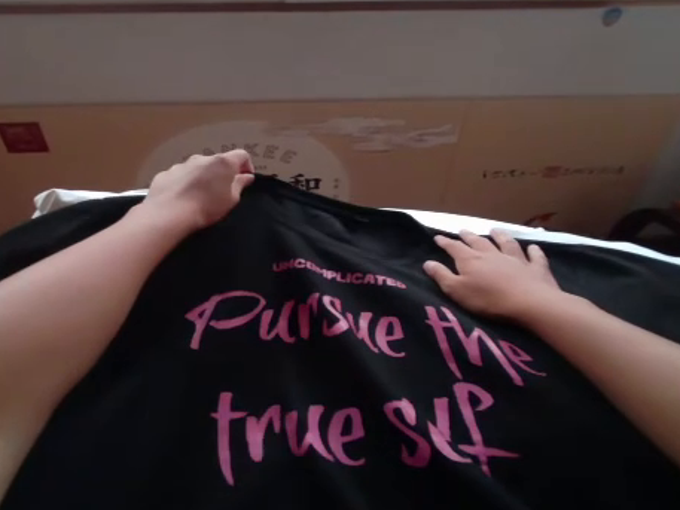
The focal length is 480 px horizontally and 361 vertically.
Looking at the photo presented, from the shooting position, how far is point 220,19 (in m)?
1.01

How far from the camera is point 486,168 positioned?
139.3cm

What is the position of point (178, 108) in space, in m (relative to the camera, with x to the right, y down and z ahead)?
(-0.398, -0.477, 1.089)

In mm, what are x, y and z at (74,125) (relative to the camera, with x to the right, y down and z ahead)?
(-656, -425, 1069)

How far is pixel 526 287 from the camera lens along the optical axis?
0.42m

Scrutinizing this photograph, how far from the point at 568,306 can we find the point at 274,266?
233mm

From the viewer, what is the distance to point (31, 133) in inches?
41.83

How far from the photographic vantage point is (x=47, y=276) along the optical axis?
237 mm

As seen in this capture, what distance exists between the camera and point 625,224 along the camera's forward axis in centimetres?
145.4

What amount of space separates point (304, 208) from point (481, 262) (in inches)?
7.27

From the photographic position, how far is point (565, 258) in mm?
518

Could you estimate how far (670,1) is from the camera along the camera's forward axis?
112.9cm

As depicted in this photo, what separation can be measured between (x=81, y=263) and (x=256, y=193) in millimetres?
257

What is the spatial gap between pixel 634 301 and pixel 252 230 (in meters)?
0.35

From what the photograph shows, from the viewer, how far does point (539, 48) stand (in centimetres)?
115.8

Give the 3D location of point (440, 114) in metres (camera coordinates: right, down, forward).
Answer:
(0.248, -0.486, 1.236)
